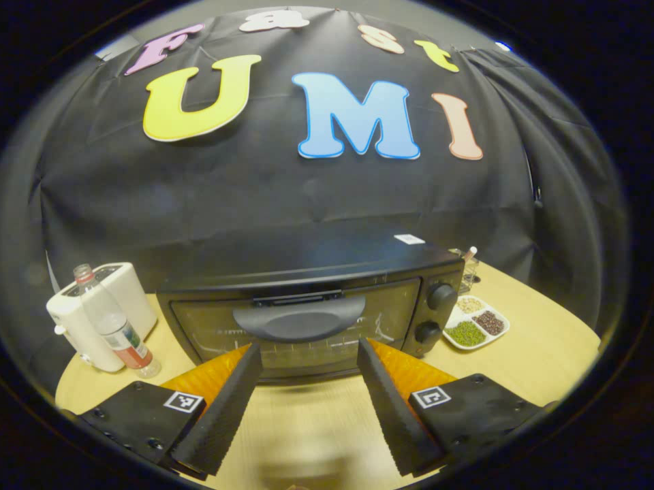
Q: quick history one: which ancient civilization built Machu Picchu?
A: the Inca
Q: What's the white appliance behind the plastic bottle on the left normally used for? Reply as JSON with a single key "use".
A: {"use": "toasting bread"}
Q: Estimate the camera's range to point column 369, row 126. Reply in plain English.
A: Looks like 0.518 m.
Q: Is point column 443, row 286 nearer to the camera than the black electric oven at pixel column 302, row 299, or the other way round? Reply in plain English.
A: That's the black electric oven at pixel column 302, row 299.
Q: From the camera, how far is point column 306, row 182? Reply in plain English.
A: 0.528 m or so.
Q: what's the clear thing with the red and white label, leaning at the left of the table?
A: a plastic bottle
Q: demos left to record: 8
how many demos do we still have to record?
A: 8 demos
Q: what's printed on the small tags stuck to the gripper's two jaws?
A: Each tag has a black and white square fiducial-style pattern on it.
